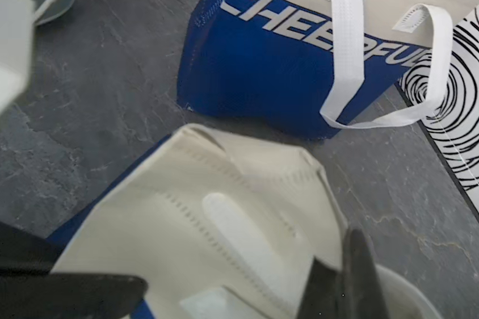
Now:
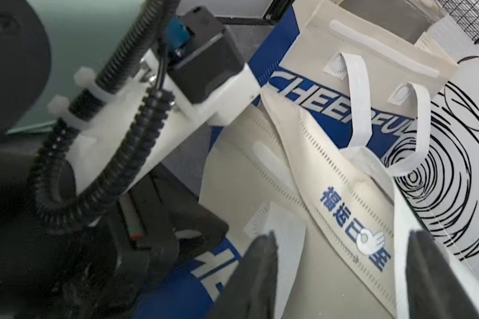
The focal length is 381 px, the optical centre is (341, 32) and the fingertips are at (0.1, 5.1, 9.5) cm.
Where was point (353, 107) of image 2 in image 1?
[338, 39]
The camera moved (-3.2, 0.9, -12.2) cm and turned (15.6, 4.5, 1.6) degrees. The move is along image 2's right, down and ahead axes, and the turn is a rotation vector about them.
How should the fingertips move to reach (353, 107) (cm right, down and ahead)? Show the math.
Same point in image 1: (338, 39)
Lens distortion: small
With the camera's turn undone = (338, 39) rotated by (-15.6, -4.5, -1.6) degrees = (309, 147)
Disparity in x = 309 - 353 = -44 px
Pixels from centre = 309 - 341 = -32 px
Depth = (focal length · move right - pixels from centre · move ahead) / disparity = (381 · (-3.2) - (-32) · (-12.2)) / (-44) = (-1219.2 - 390.4) / (-44) = -1609.6 / (-44) = 36.6 cm
Right of the camera ≈ 1.1 cm
Down from the camera ≈ 6.7 cm
From the fingertips = (right, down, depth) - fingertips = (1.1, 6.7, 36.6) - (0.1, 5.1, 9.5) = (1.0, 1.6, 27.1) cm
If I closed now, would that point be between the fingertips? no
